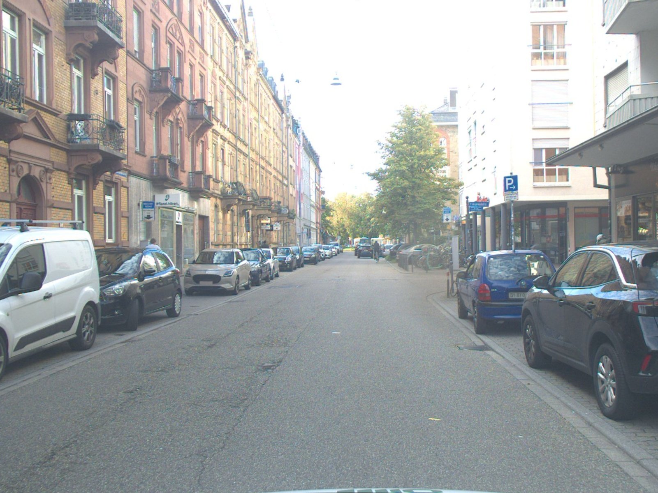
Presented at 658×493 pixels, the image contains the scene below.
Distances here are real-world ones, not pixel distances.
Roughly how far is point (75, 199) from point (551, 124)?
889 inches

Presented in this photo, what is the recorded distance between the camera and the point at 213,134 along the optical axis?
40.0 m

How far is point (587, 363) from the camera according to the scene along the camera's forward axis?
6.53 metres

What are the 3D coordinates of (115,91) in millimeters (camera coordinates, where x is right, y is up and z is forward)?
(-7845, 5432, 24683)

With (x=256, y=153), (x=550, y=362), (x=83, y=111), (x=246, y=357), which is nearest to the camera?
(x=550, y=362)

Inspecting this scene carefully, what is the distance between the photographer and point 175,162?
29.2m

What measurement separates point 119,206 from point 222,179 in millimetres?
17787

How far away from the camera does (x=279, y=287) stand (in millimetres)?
25695

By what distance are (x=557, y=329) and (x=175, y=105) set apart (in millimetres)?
25444

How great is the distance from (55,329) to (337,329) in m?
4.86

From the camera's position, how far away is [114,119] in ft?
81.0

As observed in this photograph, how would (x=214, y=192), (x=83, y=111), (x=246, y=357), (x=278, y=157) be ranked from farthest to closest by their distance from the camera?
(x=278, y=157)
(x=214, y=192)
(x=83, y=111)
(x=246, y=357)

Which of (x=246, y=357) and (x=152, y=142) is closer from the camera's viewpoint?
(x=246, y=357)

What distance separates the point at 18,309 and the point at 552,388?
6377 millimetres

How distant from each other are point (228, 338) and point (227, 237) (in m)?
33.0

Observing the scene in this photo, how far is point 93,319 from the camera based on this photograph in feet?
34.6

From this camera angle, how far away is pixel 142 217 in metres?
25.8

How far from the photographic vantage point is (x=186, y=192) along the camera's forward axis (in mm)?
33603

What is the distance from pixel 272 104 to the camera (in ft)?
216

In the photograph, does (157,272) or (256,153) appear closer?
(157,272)

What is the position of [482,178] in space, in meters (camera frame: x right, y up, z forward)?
(9.50, 3.99, 40.82)

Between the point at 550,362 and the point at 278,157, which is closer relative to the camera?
the point at 550,362

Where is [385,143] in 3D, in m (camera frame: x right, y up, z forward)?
(4.77, 8.19, 55.42)
